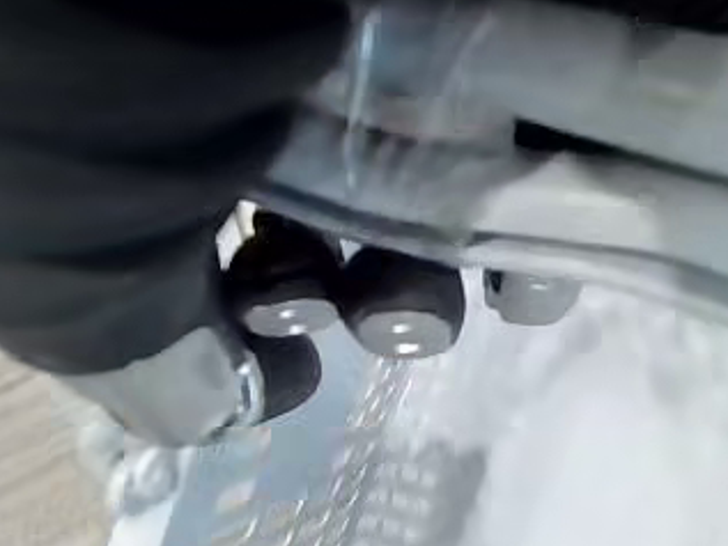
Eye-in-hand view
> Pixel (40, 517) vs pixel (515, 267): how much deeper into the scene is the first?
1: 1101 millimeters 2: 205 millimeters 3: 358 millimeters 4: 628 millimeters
4
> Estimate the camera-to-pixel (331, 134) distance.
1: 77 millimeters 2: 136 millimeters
1
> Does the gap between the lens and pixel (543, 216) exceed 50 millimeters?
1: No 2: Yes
2
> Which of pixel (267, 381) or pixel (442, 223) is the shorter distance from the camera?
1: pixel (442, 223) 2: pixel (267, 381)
1
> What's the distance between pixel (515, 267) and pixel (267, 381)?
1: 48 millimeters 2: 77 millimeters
1
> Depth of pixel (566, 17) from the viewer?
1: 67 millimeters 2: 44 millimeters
1
